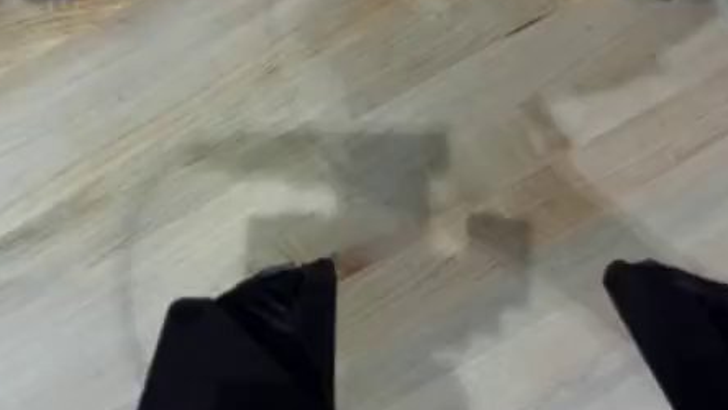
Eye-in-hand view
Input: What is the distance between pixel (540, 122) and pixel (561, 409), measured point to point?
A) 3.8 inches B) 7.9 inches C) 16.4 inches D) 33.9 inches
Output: B) 7.9 inches
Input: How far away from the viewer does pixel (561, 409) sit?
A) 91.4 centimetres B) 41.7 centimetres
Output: B) 41.7 centimetres
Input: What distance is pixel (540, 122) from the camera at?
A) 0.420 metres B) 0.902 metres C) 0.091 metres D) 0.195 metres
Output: A) 0.420 metres
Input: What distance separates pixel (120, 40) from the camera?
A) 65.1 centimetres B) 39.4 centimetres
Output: B) 39.4 centimetres
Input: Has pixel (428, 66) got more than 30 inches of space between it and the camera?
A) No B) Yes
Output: A) No
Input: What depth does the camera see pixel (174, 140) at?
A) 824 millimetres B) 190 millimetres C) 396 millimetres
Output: C) 396 millimetres
